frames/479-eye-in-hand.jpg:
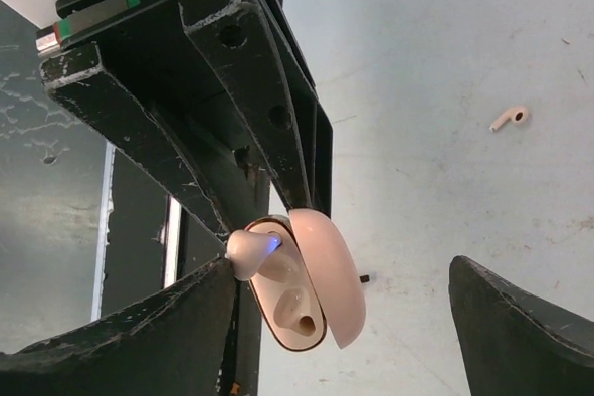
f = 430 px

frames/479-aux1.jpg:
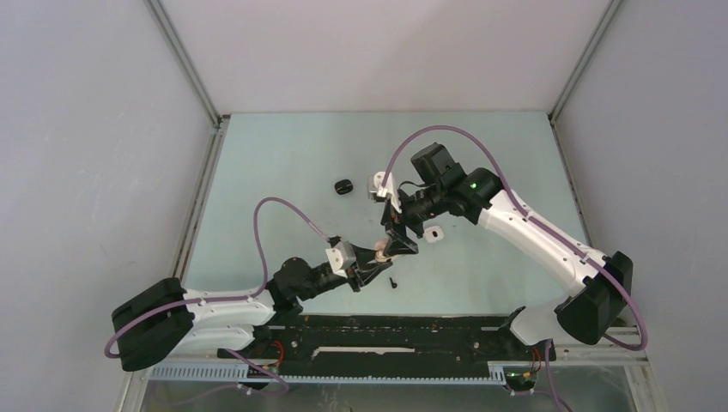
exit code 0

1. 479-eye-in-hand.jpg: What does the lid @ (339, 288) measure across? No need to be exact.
about 16 millimetres
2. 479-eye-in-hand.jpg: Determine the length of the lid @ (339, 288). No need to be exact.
about 48 millimetres
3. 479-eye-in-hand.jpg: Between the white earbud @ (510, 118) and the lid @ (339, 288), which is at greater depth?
the white earbud
